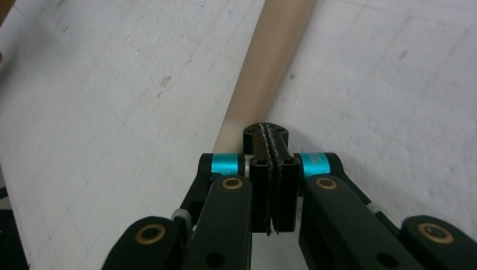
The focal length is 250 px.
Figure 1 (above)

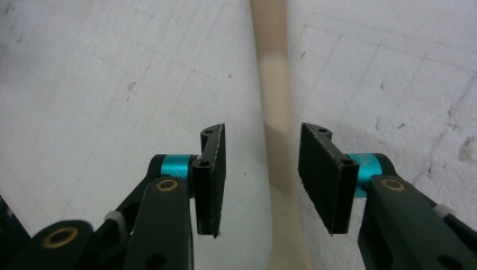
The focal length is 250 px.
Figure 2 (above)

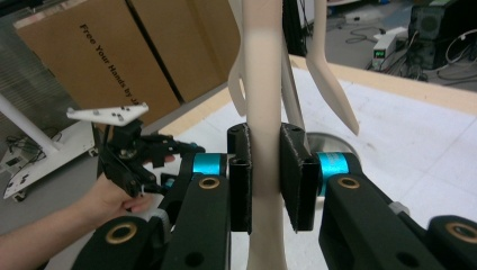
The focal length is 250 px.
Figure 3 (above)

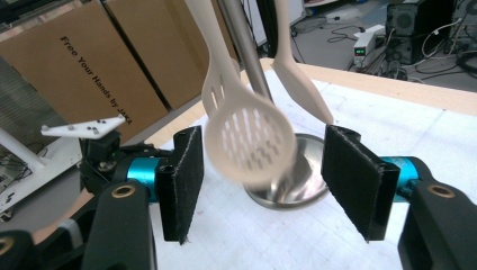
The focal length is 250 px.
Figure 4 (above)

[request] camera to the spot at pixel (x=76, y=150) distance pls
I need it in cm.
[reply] 195.5 cm or so.
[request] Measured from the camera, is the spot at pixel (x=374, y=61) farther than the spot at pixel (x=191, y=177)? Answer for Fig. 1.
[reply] no
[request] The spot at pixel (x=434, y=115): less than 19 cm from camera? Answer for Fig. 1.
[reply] yes
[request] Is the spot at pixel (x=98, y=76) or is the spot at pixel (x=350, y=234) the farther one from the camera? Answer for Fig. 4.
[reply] The spot at pixel (x=98, y=76) is farther.
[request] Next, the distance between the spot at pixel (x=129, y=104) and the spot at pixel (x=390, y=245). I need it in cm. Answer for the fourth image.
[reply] roughly 190.9 cm
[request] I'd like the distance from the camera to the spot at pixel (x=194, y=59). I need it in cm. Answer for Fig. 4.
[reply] Maybe 197.7 cm.
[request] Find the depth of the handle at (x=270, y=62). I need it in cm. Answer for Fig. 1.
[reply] The handle at (x=270, y=62) sits about 9.6 cm away.
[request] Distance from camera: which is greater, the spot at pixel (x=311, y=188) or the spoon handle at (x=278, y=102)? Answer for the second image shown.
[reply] The spoon handle at (x=278, y=102) is the farther one.
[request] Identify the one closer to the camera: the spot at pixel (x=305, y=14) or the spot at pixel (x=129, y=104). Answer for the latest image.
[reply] Closer: the spot at pixel (x=129, y=104)
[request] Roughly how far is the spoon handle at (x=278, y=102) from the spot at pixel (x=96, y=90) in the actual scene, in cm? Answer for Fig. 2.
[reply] Roughly 15.6 cm.
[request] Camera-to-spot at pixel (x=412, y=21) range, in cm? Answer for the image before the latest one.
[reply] It's about 136.9 cm away.
